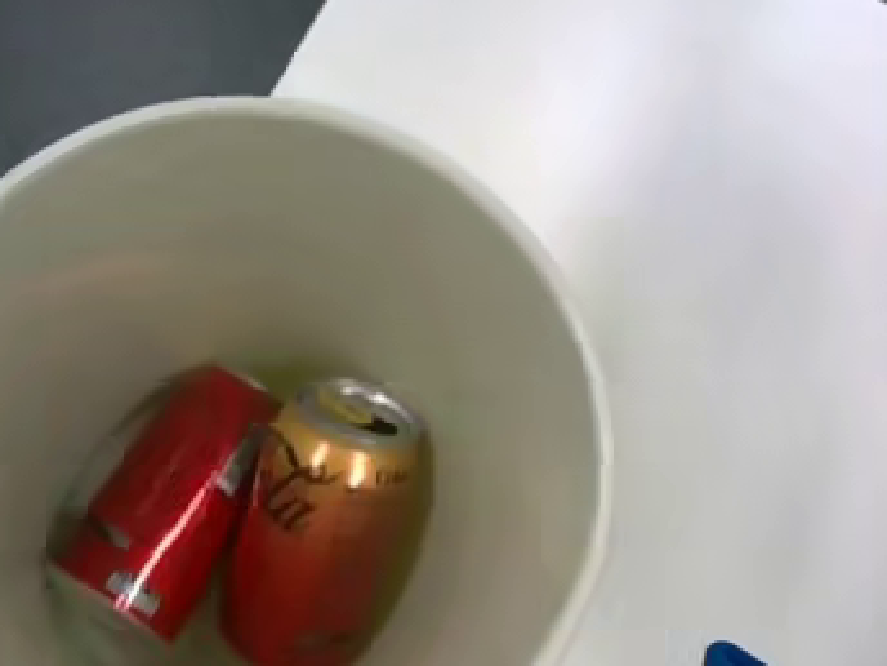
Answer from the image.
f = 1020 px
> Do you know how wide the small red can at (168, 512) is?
6.1 cm, roughly.
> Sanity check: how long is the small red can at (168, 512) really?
11.8 cm end to end.
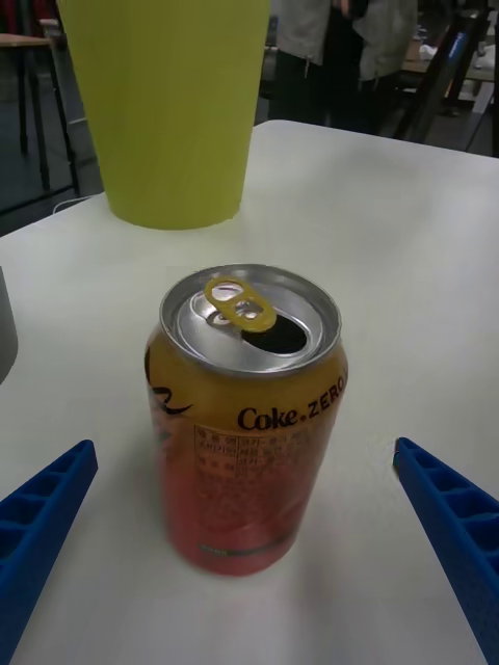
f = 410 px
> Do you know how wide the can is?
5.8 cm, roughly.
